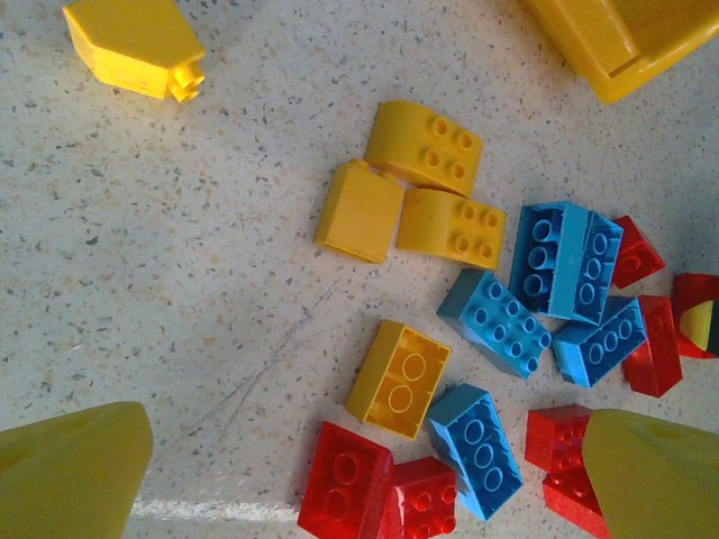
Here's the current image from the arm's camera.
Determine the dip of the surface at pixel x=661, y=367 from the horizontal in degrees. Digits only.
1
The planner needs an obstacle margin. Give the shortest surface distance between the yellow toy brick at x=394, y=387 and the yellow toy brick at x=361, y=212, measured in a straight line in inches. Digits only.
1.2
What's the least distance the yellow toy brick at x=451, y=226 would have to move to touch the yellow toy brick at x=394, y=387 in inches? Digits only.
1.4
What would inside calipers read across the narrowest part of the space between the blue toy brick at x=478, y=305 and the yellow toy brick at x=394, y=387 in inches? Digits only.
0.5
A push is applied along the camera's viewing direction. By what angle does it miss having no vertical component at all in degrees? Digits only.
63
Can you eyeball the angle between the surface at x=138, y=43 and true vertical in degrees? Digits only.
89
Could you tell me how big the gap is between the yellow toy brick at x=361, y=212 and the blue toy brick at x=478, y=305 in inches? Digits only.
1.9
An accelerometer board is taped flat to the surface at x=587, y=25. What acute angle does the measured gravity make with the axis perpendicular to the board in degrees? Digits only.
46
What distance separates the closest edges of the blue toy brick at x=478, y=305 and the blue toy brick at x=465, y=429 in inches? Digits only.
0.7
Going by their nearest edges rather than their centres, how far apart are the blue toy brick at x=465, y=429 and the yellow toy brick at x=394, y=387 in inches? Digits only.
0.5
